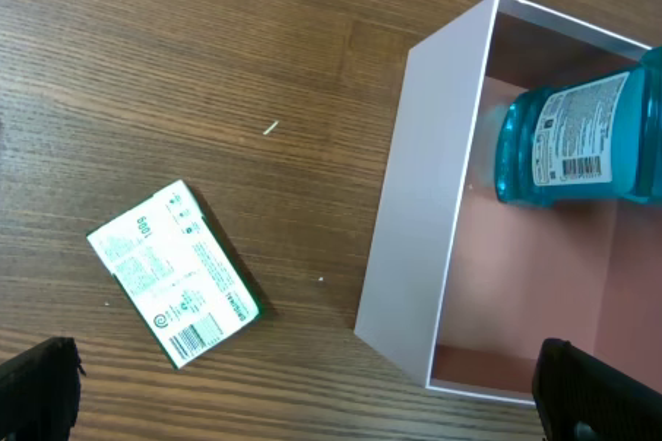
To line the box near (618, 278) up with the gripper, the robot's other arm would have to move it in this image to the left.
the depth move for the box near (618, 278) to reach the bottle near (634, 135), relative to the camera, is closer
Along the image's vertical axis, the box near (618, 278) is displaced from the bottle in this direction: down.
